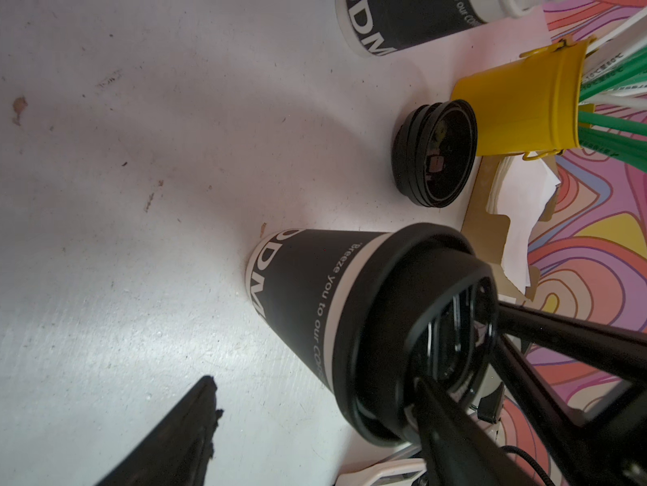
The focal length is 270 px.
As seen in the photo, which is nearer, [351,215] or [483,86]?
[351,215]

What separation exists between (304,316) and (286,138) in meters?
0.12

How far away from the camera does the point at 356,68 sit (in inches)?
8.79

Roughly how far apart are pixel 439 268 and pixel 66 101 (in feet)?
0.56

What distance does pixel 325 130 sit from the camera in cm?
21.0

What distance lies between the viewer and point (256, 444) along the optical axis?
206mm

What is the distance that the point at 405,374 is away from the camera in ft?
0.30

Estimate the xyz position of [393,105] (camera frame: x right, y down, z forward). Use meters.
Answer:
(0.066, -0.123, 0.261)

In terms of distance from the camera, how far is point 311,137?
0.20 metres

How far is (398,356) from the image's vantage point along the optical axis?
0.09 metres

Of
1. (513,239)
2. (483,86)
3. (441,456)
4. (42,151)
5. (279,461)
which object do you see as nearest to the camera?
(441,456)

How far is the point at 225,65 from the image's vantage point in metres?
0.15

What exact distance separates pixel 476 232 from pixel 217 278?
34.5 cm

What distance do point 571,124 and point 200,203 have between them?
12.94 inches

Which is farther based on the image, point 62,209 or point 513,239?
point 513,239

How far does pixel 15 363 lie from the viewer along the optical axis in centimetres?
11.5

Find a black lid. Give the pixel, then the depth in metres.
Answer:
(387, 320), 0.097 metres

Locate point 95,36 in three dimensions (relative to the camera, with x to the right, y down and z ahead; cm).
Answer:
(-10.3, -8.7, 11.7)
